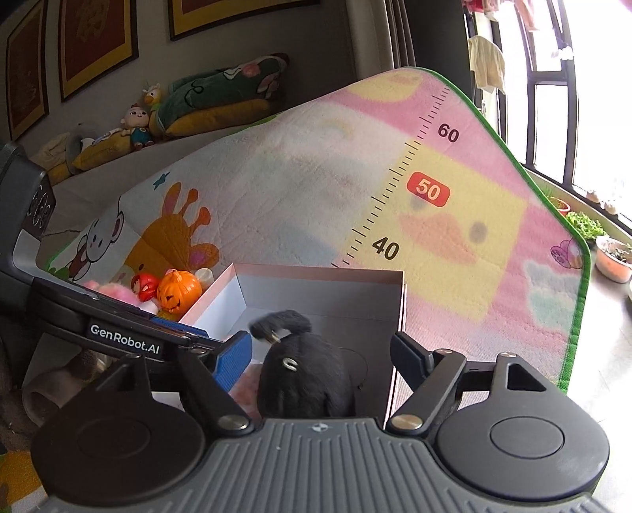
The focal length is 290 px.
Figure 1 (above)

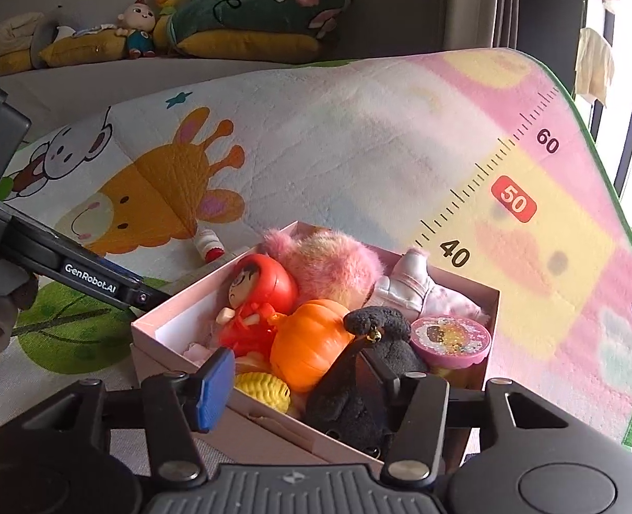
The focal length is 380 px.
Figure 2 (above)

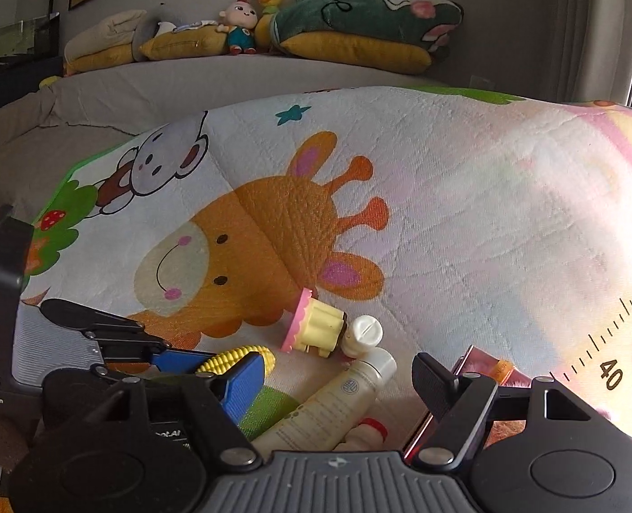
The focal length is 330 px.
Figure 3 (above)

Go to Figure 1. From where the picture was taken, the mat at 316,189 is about 0.383 meters away.
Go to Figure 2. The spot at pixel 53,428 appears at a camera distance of 0.063 meters.
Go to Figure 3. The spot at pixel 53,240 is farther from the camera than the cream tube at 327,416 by 0.195 meters.
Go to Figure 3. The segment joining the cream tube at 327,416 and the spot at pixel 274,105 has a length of 0.382 meters.
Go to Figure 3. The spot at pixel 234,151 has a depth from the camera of 0.405 meters.
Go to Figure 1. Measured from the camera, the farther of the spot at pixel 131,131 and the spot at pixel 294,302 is the spot at pixel 131,131.
